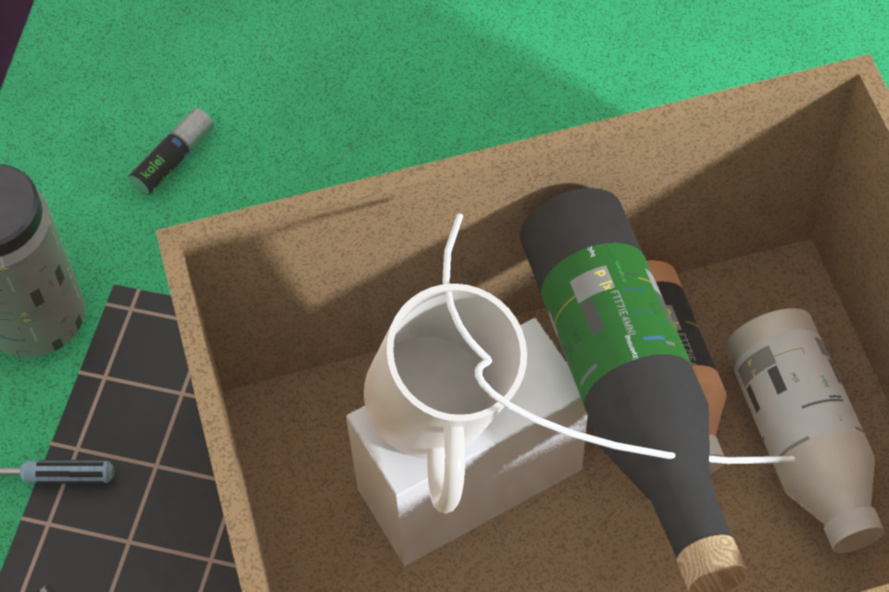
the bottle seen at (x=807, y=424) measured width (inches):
2.1
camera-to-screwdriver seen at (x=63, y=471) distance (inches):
40.3
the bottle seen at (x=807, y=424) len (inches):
5.6
